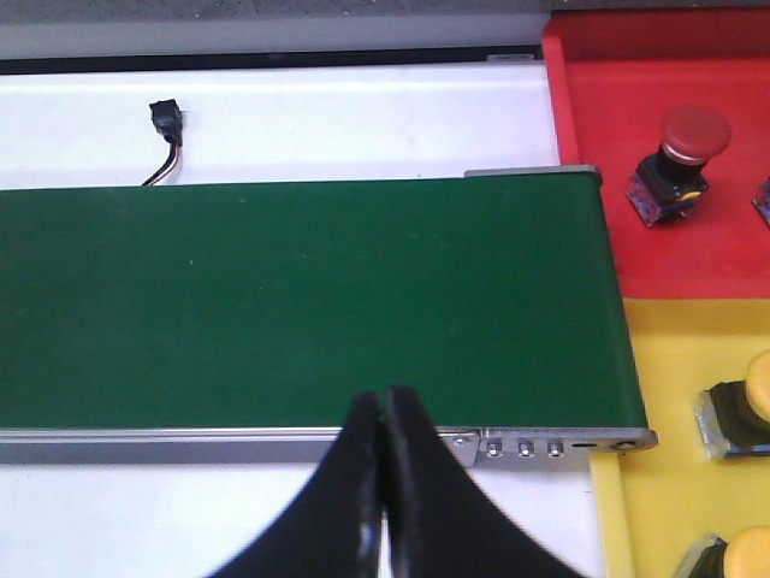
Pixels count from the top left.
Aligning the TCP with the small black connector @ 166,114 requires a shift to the left.
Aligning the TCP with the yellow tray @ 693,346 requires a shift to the right.
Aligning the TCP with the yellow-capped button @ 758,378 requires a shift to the right.
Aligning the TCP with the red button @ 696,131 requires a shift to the right.
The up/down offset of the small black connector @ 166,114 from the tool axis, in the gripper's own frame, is 24 mm up.
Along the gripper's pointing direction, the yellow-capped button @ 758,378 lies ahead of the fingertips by 143 mm.
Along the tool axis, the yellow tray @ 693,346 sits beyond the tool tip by 224 mm.
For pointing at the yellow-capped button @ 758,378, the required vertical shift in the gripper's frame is down.
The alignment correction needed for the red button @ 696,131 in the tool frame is 176 mm right and 27 mm up.
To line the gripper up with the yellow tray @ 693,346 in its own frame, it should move 183 mm right and 95 mm down.
